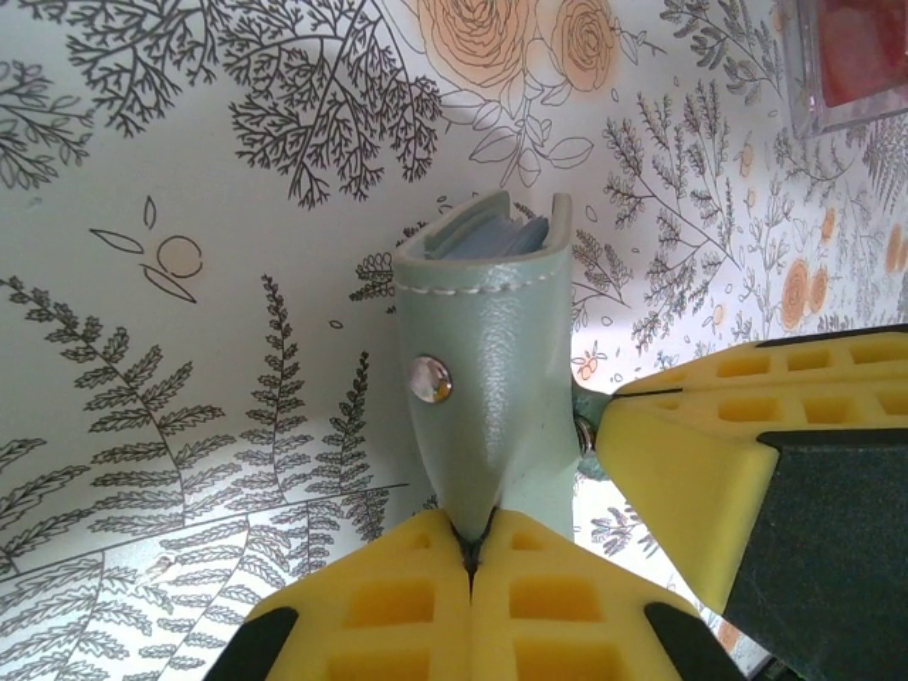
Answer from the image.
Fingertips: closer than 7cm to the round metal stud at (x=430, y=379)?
yep
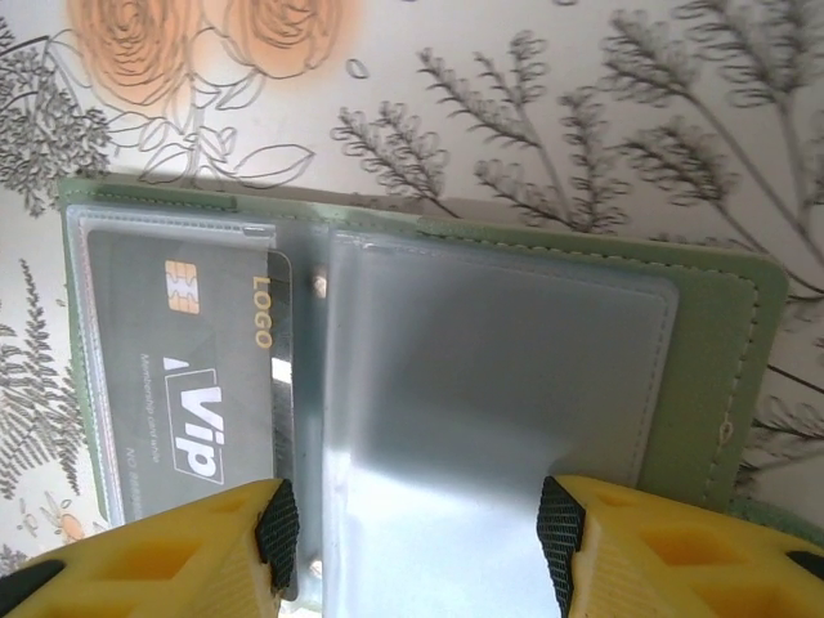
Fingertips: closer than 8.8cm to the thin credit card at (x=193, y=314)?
yep
